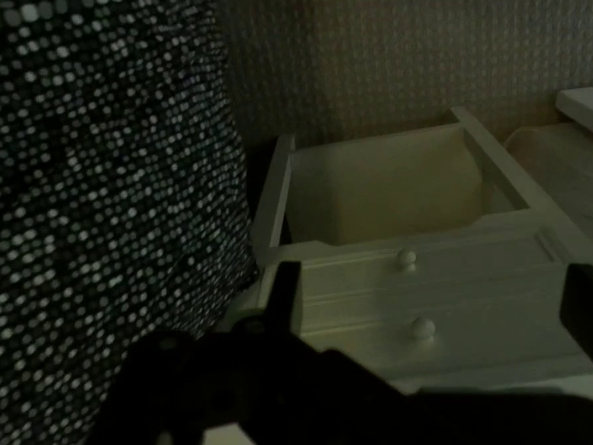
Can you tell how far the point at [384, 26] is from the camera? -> 81.9 centimeters
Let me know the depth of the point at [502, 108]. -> 86.6 centimeters
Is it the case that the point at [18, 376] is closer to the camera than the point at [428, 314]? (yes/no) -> Yes
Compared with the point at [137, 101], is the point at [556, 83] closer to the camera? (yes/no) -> No
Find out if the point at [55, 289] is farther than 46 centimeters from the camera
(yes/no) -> No
